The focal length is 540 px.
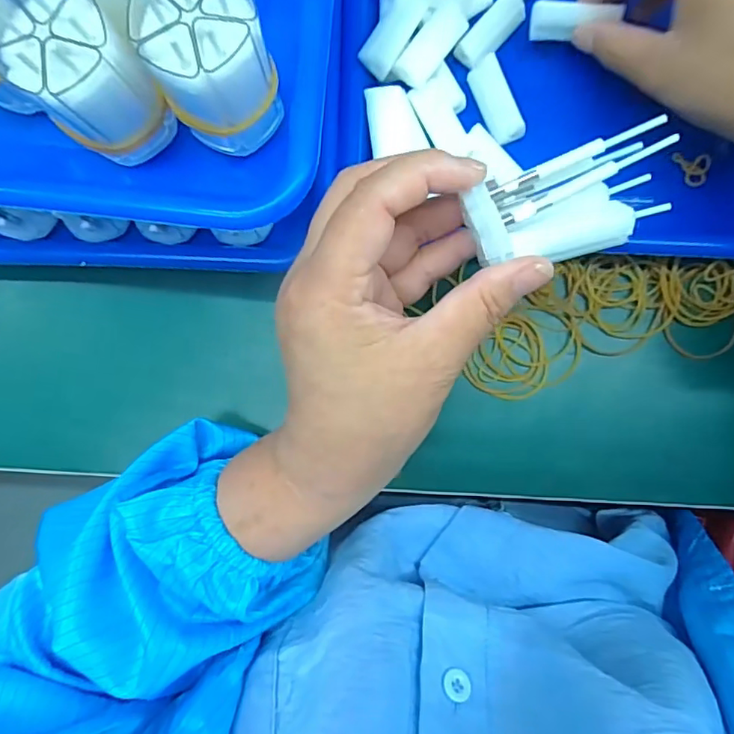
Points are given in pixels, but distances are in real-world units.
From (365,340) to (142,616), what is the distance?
0.147m

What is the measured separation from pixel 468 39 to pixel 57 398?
0.326 metres

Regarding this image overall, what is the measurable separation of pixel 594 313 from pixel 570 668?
182mm

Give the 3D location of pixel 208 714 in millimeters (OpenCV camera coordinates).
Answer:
(-57, 127, 201)

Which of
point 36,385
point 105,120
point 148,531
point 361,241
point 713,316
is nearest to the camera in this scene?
point 361,241

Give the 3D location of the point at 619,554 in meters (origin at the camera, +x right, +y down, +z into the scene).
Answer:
(0.139, 0.103, 0.290)

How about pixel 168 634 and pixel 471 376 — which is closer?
pixel 168 634

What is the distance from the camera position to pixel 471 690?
222 millimetres

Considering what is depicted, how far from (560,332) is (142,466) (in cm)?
23.1

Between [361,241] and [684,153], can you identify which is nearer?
[361,241]

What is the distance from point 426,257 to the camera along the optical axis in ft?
0.753

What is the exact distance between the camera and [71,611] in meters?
0.225

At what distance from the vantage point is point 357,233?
17.9 cm

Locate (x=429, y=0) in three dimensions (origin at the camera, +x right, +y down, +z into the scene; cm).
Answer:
(3.4, -19.7, 28.7)

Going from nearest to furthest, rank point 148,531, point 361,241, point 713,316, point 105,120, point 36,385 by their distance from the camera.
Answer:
point 361,241, point 105,120, point 148,531, point 713,316, point 36,385

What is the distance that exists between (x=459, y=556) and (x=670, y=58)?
27.3 centimetres

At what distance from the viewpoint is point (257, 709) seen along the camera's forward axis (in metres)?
0.206

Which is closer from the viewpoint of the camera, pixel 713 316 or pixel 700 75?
pixel 700 75

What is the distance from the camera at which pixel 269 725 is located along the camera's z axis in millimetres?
200

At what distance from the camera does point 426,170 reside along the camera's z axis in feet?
0.591

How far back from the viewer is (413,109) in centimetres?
29.5

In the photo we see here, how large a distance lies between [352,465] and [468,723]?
0.114m

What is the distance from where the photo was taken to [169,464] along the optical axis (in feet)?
0.888
